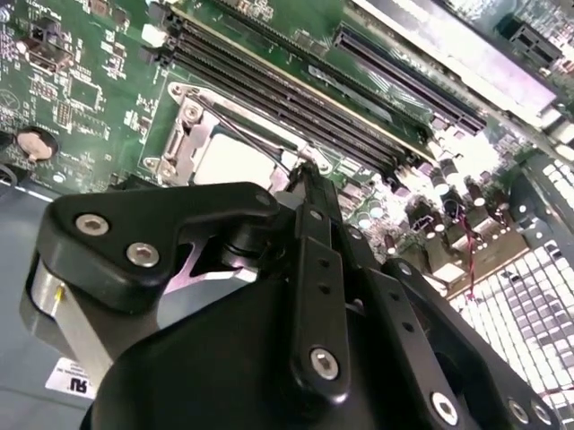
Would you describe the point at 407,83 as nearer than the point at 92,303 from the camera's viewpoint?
No

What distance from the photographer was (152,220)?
0.084m

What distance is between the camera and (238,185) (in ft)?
0.380

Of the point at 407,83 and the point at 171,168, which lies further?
the point at 171,168

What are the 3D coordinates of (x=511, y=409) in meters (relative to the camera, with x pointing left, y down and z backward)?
(-0.050, 0.044, -0.077)

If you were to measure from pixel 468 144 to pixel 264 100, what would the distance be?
0.386 feet

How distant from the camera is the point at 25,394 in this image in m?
0.176

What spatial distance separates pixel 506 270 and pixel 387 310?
163 millimetres

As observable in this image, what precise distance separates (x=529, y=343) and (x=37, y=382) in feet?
0.834

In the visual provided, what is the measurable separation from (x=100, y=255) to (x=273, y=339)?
3.8cm

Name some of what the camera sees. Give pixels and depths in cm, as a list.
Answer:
- cpu (229, 162): 21.1 cm

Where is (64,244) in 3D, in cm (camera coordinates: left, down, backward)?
(4.3, 0.6, -6.9)

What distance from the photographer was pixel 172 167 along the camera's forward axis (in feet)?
0.723

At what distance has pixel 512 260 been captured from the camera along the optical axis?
207 mm

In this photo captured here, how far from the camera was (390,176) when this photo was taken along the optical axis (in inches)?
8.07

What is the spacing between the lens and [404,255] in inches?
10.23

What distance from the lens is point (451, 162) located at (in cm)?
20.8

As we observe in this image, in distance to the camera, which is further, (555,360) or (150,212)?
(555,360)
